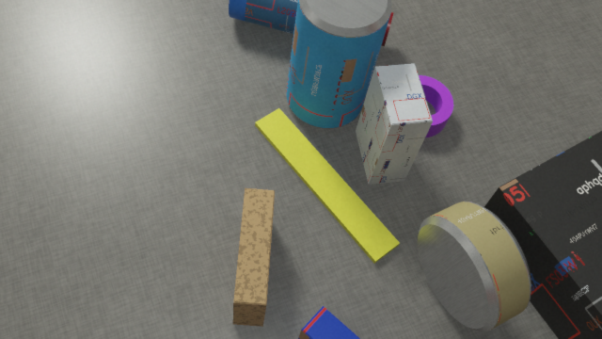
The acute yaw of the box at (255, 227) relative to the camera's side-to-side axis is 87 degrees.
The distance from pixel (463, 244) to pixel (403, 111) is 10.1 cm.
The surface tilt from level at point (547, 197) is 0 degrees.
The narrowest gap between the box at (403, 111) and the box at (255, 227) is 8.4 cm.
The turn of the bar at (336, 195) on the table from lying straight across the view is 52 degrees.
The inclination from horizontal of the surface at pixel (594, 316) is 90 degrees.
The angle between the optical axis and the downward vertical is 30 degrees.
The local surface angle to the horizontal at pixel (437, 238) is 90 degrees.
